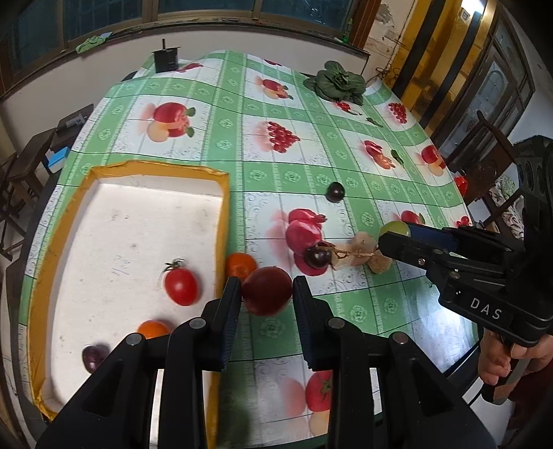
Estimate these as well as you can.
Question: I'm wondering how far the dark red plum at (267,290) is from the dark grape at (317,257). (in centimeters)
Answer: 11.5

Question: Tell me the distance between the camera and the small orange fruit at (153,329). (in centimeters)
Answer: 13.6

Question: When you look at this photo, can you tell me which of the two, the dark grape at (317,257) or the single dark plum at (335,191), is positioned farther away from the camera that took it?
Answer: single dark plum

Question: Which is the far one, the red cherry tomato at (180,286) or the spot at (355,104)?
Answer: spot at (355,104)

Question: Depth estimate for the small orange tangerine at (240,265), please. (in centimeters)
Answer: 18.6

